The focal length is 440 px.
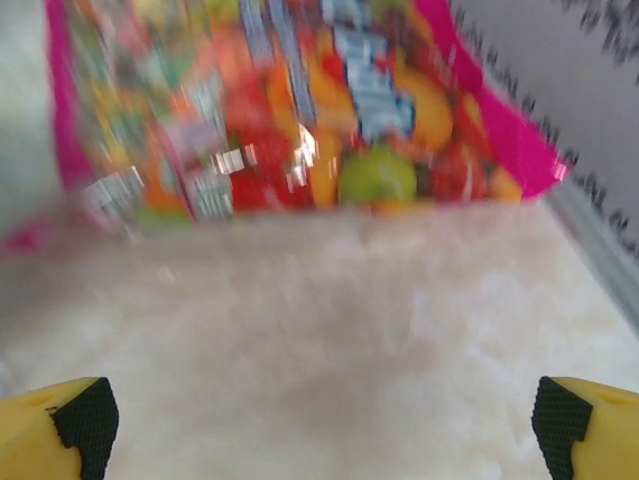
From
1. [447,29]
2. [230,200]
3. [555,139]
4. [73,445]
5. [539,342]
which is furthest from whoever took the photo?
[555,139]

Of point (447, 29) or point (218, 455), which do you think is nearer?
point (218, 455)

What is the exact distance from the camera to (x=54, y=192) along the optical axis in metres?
0.222

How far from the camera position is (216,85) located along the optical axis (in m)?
0.208

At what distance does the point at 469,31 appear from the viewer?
1.314 ft

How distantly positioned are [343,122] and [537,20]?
234 millimetres

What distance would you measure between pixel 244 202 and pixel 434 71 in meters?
0.126

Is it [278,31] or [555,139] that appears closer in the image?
[278,31]

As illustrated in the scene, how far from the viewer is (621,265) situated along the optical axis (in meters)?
0.267

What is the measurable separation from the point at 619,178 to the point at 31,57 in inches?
15.28

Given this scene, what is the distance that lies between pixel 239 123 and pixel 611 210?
26.5 centimetres

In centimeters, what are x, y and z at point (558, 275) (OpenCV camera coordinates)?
(13.0, 1.9, 23.7)

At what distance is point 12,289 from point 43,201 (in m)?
0.048

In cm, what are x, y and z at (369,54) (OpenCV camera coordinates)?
(2.6, -9.6, 22.5)

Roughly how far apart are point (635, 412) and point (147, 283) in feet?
0.612

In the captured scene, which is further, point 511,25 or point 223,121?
point 511,25

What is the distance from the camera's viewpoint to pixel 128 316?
0.640 ft

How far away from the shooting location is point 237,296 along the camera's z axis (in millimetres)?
207

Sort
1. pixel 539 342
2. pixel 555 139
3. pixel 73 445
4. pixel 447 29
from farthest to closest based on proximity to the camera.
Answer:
pixel 555 139, pixel 447 29, pixel 539 342, pixel 73 445

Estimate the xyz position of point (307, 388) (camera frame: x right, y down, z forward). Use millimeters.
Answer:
(-5, 64, 190)

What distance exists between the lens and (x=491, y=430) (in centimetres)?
19.0

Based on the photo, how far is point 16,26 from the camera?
279 millimetres

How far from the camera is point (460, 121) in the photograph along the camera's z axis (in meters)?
0.224
